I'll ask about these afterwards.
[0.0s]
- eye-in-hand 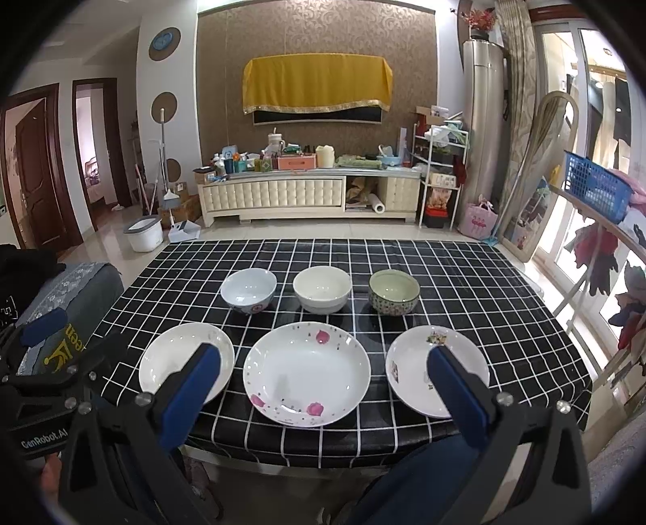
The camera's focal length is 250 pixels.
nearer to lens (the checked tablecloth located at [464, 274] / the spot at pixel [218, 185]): checked tablecloth located at [464, 274]
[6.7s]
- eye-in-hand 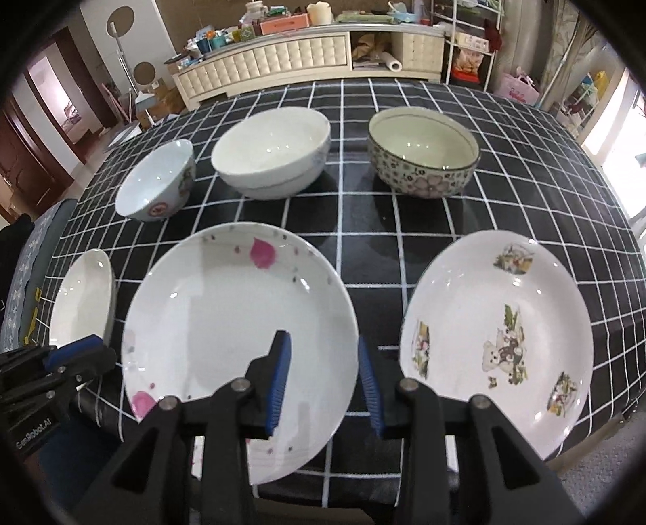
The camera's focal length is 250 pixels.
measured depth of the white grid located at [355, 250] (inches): 7.8
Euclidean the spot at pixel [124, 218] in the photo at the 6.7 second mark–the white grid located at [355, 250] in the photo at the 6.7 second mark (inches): 13.1
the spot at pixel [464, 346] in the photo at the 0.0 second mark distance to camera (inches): 14.5
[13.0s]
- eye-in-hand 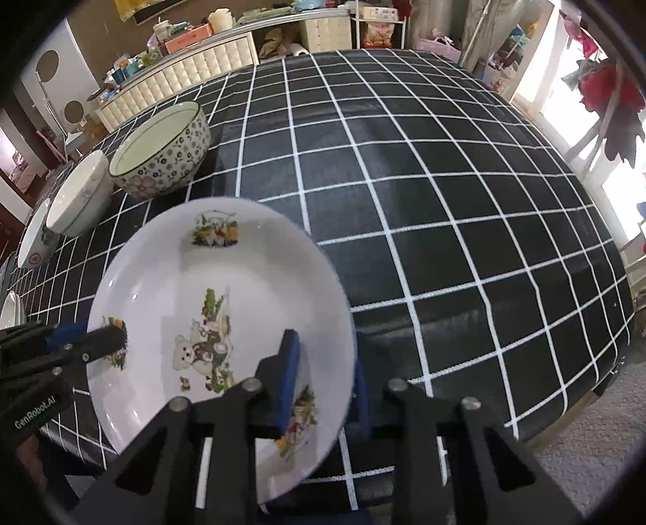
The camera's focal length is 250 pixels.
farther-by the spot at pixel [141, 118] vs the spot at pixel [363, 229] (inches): 6.0
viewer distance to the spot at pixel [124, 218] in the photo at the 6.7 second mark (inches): 10.6
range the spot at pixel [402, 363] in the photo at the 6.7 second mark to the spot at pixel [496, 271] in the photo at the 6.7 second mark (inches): 4.5
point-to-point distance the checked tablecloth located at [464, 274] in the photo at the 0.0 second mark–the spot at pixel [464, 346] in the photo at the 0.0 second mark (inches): 11.2
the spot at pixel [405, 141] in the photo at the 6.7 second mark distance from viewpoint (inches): 8.6
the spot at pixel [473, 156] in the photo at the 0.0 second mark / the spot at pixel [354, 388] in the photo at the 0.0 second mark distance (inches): 78.6
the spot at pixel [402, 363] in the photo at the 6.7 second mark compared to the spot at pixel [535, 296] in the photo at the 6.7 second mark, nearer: spot at pixel [402, 363] in the photo at the 6.7 second mark
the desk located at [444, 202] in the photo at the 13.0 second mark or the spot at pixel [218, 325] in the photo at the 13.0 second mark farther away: desk located at [444, 202] in the photo at the 13.0 second mark
